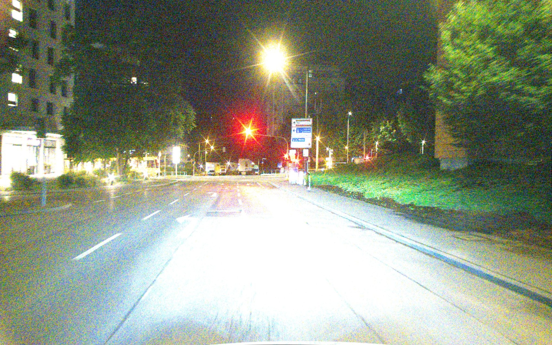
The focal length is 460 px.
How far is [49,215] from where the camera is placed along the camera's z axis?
1405 cm

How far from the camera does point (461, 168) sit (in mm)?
19371

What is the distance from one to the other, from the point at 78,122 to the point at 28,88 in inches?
431

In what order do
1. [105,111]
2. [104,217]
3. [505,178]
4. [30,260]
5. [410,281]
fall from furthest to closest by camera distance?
1. [105,111]
2. [505,178]
3. [104,217]
4. [30,260]
5. [410,281]

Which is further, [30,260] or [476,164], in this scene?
[476,164]

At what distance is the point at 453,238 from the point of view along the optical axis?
10.6 m

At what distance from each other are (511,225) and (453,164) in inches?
415

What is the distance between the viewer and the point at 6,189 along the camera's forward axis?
32721 mm

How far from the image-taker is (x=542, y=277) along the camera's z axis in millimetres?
6732

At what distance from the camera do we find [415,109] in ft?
197

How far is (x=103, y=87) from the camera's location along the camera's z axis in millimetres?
34081

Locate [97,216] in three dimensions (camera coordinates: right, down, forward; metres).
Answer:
(-5.50, 1.33, 13.98)

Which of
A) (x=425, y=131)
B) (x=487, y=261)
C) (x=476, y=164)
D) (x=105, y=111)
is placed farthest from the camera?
(x=425, y=131)

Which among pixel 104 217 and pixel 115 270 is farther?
pixel 104 217

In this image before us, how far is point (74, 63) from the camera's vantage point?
129 feet

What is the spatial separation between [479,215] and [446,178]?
5.69 meters

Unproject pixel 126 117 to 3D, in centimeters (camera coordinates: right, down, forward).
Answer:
(-1203, -390, 3614)

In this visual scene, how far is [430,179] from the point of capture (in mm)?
19327

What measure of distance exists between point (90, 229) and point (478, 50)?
9.83 meters

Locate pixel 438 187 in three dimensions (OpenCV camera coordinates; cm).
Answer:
(593, 62, 1740)

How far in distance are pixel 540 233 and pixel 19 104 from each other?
153 feet

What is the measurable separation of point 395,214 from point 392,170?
9755 mm
